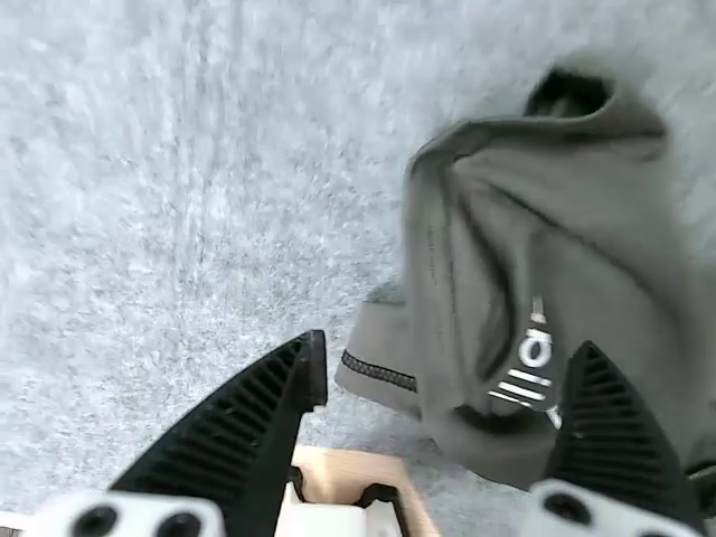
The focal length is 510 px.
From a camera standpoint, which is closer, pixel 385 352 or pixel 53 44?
pixel 53 44

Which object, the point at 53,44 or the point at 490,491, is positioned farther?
the point at 490,491

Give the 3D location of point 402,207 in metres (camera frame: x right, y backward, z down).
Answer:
(0.023, -0.206, -0.023)

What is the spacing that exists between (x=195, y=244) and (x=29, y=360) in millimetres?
104

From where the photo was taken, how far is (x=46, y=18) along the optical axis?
0.179 meters

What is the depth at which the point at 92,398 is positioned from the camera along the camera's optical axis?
0.250 m

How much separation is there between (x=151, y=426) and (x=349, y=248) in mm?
139

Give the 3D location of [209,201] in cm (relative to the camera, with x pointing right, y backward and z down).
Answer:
(-5.5, -20.6, -2.5)

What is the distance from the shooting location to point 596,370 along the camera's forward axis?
0.348ft

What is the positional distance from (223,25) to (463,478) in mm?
239

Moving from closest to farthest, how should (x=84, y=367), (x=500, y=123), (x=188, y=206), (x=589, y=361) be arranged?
(x=589, y=361) < (x=500, y=123) < (x=188, y=206) < (x=84, y=367)

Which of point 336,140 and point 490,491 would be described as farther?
point 490,491

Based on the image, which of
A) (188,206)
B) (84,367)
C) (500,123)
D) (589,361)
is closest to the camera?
(589,361)

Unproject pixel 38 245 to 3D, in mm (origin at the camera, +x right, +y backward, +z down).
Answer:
(-129, -215, -8)

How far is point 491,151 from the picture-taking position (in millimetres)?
183

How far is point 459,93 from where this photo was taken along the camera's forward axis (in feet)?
0.622

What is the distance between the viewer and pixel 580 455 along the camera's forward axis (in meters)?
0.085

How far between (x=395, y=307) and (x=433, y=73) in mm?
96

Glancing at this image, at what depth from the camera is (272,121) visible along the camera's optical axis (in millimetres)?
194

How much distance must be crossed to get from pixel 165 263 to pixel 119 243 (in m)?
0.020

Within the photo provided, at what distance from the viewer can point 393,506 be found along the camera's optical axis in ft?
0.874

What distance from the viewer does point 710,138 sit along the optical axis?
194mm

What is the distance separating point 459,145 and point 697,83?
0.297ft
